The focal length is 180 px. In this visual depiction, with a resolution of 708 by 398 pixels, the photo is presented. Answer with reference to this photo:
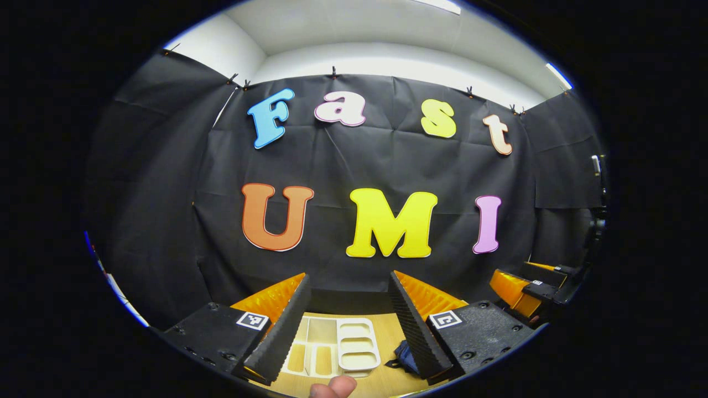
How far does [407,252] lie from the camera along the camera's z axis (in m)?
0.612

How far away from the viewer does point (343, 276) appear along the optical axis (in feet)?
2.023

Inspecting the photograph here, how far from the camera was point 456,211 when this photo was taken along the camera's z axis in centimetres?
62.4

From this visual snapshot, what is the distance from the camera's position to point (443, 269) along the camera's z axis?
2.016 feet

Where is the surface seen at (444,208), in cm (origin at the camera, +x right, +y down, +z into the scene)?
(36.6, 3.9, 62.5)

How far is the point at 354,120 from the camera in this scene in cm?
66.2

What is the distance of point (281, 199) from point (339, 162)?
0.275m

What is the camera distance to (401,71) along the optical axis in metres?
0.691

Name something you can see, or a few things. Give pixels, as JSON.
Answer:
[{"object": "bag", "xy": [406, 357]}]

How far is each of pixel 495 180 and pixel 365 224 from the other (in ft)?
2.186

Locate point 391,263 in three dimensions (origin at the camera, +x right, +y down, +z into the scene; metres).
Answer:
(0.155, 0.276, 0.618)

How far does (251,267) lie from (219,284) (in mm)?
280

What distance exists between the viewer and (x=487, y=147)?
0.645 m

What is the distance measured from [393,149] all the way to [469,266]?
67.8 cm

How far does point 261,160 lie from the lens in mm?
658
